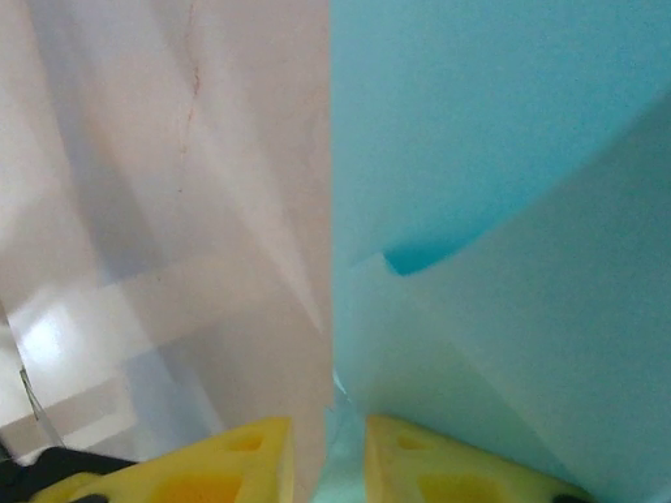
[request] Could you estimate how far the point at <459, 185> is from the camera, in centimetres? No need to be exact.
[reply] Maybe 7 cm.
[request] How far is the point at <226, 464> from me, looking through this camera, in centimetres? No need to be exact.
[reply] Roughly 7 cm from the viewpoint.
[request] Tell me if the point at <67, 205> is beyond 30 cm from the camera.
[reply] No
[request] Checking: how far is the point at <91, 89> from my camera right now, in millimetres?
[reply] Close to 153 mm.
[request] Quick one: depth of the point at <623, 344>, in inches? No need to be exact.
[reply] Close to 2 in.
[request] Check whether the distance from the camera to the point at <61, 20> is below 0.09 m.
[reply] No
